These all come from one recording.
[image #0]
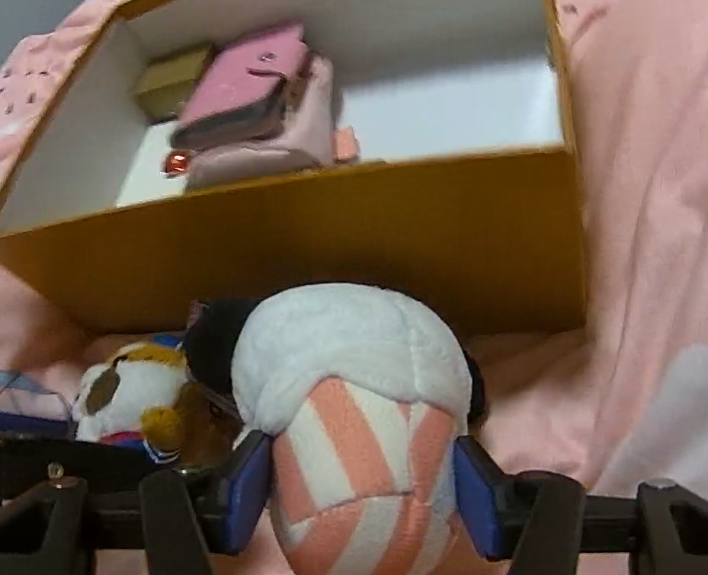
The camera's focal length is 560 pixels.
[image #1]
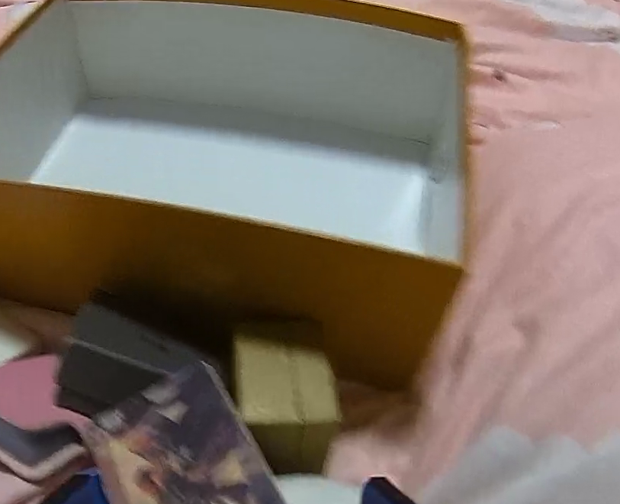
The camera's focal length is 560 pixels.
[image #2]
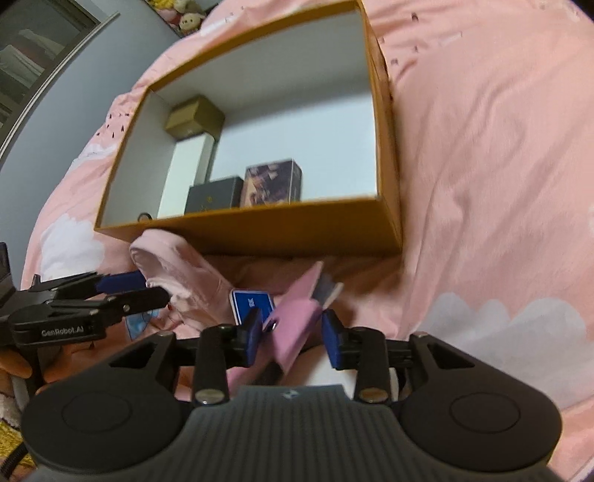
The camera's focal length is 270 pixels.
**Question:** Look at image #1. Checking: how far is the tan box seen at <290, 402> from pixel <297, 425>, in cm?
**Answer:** 1.1 centimeters.

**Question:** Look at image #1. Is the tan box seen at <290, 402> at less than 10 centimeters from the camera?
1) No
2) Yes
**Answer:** 1

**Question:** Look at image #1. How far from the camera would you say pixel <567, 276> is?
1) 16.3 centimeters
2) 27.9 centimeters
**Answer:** 2

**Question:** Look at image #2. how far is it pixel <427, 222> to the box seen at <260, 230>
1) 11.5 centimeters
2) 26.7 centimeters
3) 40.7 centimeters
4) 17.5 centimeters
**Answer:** 1

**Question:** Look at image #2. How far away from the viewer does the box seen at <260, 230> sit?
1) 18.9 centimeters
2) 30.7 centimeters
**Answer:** 1

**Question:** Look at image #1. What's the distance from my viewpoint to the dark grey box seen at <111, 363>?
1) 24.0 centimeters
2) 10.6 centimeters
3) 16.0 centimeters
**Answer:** 1

